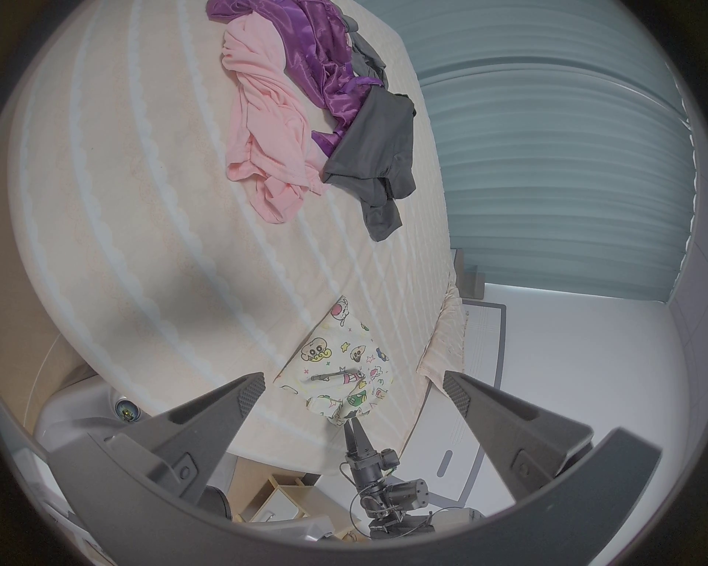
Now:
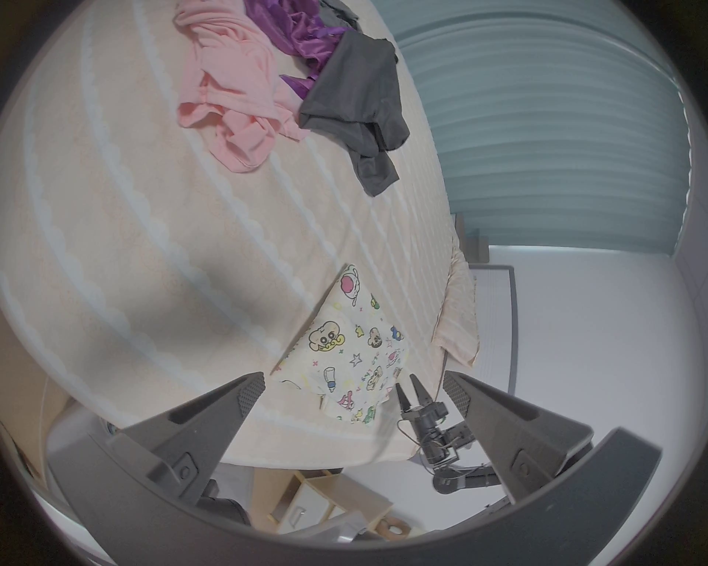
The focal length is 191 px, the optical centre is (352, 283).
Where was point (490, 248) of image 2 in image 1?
[486, 285]
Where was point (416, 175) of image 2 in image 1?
[420, 217]
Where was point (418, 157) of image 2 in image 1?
[424, 199]
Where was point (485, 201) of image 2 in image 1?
[485, 240]
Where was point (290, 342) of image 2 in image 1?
[291, 356]
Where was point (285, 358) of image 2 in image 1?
[285, 367]
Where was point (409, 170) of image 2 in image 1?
[413, 213]
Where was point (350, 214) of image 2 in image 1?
[355, 257]
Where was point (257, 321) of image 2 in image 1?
[272, 340]
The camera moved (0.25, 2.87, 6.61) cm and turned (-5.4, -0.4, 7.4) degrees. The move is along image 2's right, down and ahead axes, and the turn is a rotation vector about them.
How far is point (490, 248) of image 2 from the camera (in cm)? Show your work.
Same point in image 1: (486, 285)
Lens distortion: too large to triangulate
Estimated depth ~ 151.4 cm
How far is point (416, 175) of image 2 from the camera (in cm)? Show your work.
Same point in image 1: (420, 217)
Lens distortion: too large to triangulate
Estimated depth ~ 60.0 cm
